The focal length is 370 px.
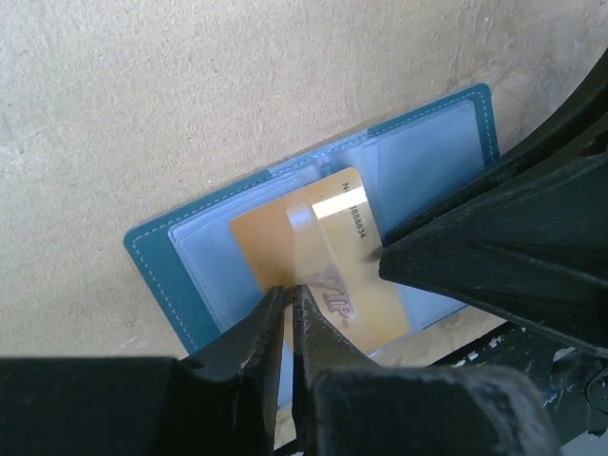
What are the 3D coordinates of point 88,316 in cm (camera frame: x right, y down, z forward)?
(-8.3, 3.2, 13.8)

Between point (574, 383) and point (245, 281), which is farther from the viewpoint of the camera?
point (574, 383)

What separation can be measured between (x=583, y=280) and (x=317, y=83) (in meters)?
0.111

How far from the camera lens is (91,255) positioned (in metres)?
0.132

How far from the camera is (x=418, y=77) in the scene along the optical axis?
0.498 feet

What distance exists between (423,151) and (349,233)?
1.86 inches

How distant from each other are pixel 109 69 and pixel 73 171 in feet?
0.117

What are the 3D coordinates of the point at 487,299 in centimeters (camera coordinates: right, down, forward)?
(6.4, 2.4, 13.1)

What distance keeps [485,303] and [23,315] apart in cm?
16.5

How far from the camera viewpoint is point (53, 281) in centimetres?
13.0

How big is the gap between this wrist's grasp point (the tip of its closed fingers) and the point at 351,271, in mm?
29

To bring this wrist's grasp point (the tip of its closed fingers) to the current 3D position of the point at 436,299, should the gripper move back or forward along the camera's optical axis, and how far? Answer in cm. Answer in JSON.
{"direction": "forward", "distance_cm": 3.4}

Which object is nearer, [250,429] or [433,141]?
[250,429]

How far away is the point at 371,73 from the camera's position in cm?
14.5

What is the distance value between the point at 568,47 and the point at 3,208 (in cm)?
24.1

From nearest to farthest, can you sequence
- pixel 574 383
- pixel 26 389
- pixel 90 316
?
pixel 26 389
pixel 90 316
pixel 574 383

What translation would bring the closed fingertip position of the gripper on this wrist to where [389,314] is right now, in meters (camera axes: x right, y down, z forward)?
(0.045, 0.014, 0.022)

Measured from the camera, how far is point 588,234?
0.109 m

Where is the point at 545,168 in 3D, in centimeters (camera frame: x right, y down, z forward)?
(7.0, -1.8, 10.8)

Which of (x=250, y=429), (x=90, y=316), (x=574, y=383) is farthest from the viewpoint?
(x=574, y=383)

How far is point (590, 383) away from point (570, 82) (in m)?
0.185

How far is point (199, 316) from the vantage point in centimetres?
14.9

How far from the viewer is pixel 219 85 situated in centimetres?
13.0

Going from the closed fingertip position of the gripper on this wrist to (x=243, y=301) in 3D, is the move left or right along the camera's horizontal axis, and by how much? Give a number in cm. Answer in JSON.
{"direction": "left", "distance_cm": 1.8}

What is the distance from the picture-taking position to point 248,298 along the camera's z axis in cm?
15.0

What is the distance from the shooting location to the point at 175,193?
0.443 feet

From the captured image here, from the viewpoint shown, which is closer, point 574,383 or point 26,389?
point 26,389
